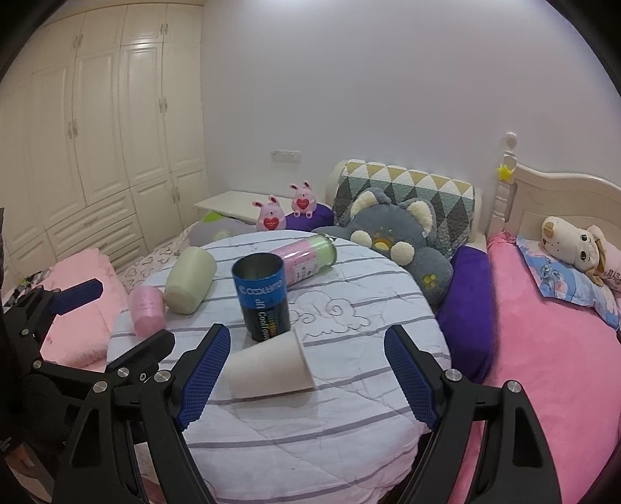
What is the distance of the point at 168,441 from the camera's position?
0.044m

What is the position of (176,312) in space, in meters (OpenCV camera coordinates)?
(-0.212, 0.078, 0.347)

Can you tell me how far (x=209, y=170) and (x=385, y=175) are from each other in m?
1.605

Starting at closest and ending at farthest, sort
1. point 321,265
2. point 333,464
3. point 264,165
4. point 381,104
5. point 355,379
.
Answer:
1. point 333,464
2. point 355,379
3. point 321,265
4. point 381,104
5. point 264,165

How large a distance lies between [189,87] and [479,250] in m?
2.286

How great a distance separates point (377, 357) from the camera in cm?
28.0

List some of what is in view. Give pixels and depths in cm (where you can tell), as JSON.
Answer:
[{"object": "grey cat plush", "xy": [396, 232], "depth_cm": 87.4}, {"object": "plush dog", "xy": [575, 248]}, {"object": "pink bed", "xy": [543, 348]}, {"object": "blue metal cup", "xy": [262, 296], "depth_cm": 26.7}, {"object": "pale green cup", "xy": [190, 281], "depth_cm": 34.3}, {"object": "small pink cup", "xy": [146, 312], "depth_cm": 28.1}]

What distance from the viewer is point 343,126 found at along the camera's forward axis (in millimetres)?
1117

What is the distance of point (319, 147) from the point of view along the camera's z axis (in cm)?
126.1

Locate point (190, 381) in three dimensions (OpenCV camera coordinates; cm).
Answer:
(-4.2, 4.2, 7.2)

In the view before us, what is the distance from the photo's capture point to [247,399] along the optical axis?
23.4 centimetres

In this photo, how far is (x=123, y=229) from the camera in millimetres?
1445

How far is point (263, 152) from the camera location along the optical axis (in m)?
1.509

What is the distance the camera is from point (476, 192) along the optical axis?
83.0 centimetres

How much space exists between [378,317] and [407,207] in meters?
0.686

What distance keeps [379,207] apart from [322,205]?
0.304m

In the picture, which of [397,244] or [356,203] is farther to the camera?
[356,203]

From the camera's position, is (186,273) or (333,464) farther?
(186,273)
